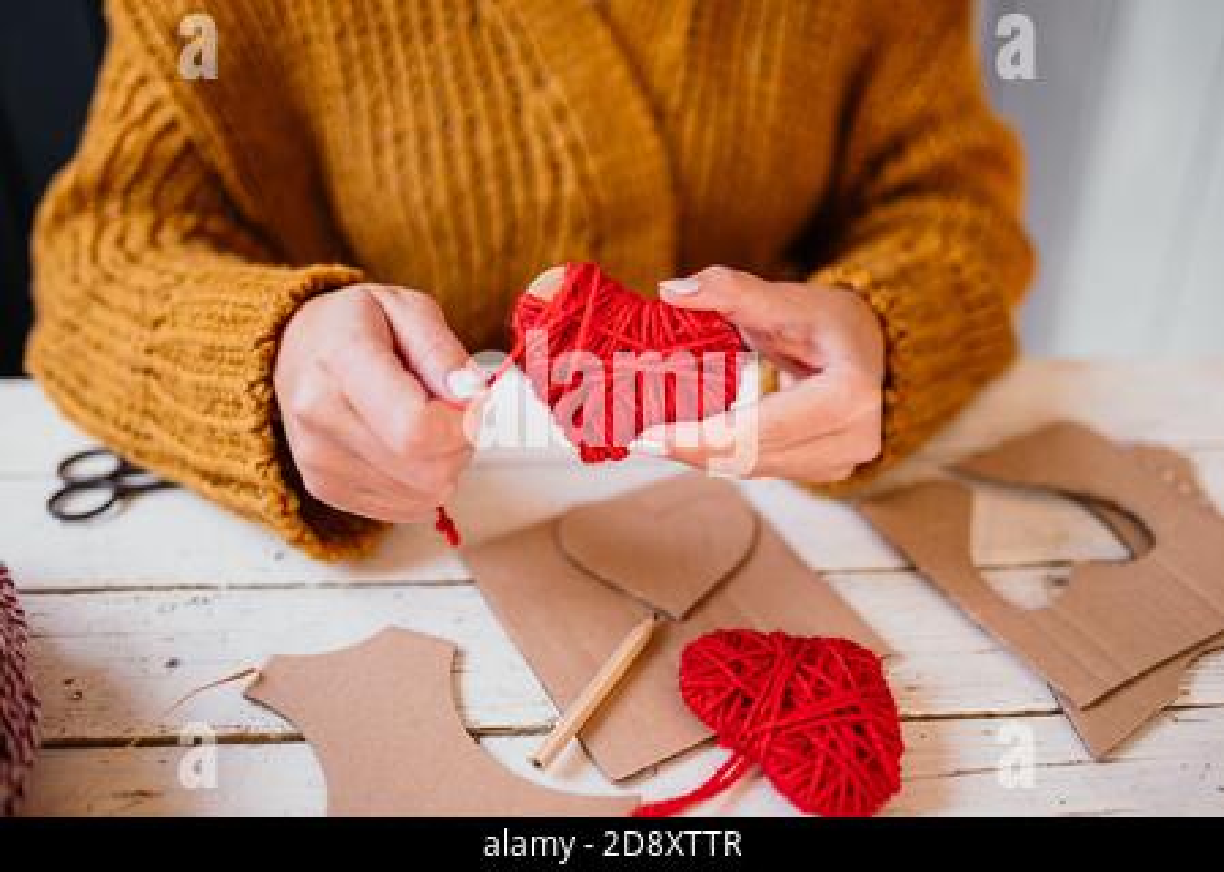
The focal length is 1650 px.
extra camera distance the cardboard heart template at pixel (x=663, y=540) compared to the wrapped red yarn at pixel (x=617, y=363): 13.5 cm
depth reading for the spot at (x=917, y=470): 87.1 cm
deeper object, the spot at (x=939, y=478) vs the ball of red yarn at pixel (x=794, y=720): the spot at (x=939, y=478)
